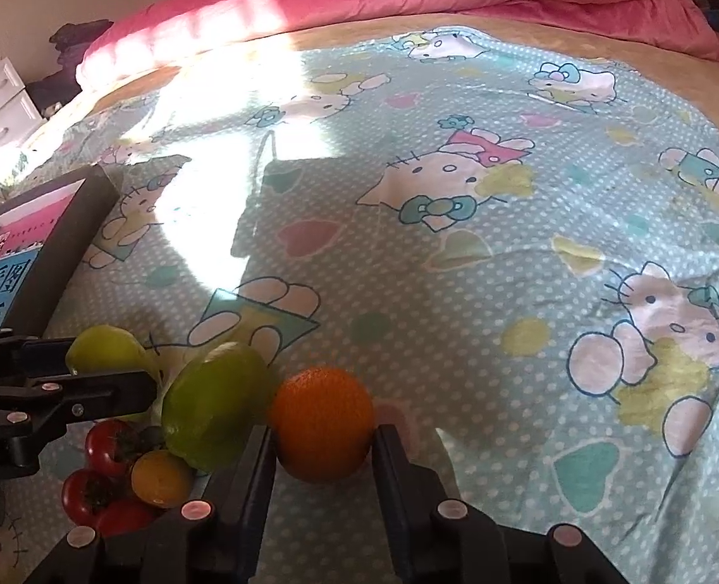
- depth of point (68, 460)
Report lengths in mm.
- 145mm or so.
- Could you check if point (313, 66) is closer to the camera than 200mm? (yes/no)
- No
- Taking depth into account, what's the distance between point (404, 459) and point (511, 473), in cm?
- Estimated: 5.3cm.
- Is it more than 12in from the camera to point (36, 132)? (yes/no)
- Yes
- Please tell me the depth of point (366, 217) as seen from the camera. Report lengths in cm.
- Its depth is about 20.9cm.
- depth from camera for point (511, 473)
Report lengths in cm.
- The depth is 11.2cm.
